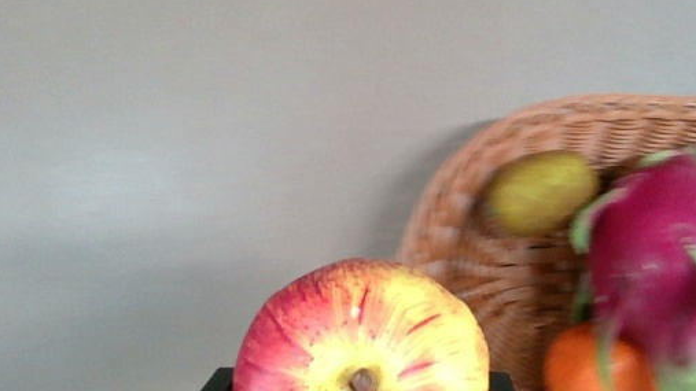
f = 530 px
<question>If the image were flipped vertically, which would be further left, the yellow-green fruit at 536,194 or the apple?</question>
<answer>the apple</answer>
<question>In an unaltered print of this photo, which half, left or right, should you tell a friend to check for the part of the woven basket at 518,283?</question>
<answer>right</answer>
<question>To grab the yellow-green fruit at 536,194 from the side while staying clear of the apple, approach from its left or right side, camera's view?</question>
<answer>right</answer>
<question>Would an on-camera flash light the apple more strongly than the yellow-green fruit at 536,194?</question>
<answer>yes</answer>
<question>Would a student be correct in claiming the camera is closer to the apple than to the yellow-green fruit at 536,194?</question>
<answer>yes</answer>
